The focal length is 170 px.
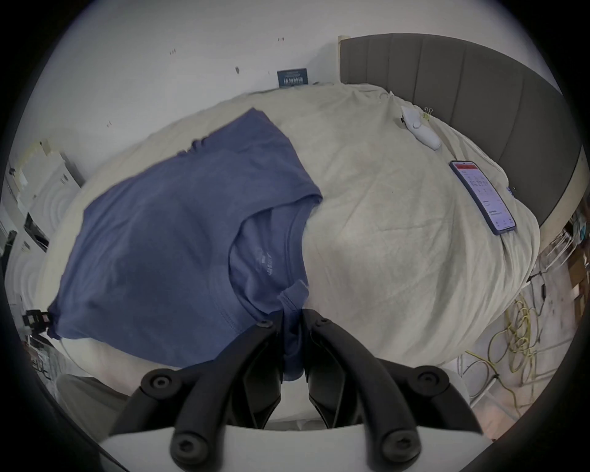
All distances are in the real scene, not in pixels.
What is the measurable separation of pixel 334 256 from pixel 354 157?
0.17 meters

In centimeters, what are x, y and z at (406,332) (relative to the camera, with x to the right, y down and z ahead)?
(9.7, 8.4, 11.7)

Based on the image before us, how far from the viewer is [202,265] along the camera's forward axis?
6.84 inches

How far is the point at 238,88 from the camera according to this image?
0.74m

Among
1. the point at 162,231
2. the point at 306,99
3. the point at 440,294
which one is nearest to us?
the point at 440,294

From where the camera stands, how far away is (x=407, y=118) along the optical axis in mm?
273

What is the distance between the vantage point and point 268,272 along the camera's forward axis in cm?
15.7

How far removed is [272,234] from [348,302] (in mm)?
99

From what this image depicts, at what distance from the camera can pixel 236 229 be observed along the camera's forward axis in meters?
0.18

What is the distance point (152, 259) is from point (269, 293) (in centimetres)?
16.9

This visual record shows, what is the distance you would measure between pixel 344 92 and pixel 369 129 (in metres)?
0.35

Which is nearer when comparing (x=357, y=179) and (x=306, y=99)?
(x=357, y=179)

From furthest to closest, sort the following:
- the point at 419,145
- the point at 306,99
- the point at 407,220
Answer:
the point at 306,99, the point at 419,145, the point at 407,220

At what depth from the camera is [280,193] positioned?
20.7 cm

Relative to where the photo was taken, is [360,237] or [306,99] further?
[306,99]

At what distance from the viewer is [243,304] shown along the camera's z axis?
0.465ft

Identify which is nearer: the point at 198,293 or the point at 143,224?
the point at 198,293

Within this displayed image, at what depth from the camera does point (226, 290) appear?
0.15m

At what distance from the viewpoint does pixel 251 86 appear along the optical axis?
0.75 meters

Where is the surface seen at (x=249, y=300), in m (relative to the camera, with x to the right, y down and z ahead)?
(-0.040, 0.056, 0.143)

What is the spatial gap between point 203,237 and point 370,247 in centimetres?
18.8

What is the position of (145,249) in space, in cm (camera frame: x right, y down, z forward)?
(-21.0, 1.9, 18.6)

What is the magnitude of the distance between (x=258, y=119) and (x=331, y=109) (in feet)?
0.64
